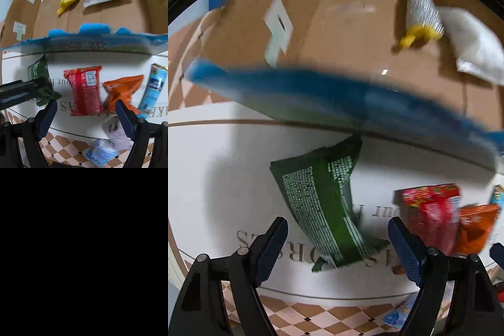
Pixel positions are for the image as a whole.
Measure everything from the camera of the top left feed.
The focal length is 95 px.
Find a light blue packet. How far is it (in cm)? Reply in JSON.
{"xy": [154, 88], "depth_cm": 15.7}
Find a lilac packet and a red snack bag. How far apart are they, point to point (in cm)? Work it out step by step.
Lilac packet: pixel (118, 135), depth ≈ 19.5 cm
Red snack bag: pixel (85, 91), depth ≈ 19.6 cm
Gap across the image ≈ 14.6 cm
Depth gap = 19.6 - 19.5 = 0.1 cm
Total distance = sqrt(gap across the image^2 + depth gap^2) = sqrt(14.6^2 + 0.1^2) = 14.6 cm
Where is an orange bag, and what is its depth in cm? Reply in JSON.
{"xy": [121, 91], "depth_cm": 17.3}
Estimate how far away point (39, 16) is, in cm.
22.5
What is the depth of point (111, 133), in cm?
19.9
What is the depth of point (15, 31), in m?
0.187
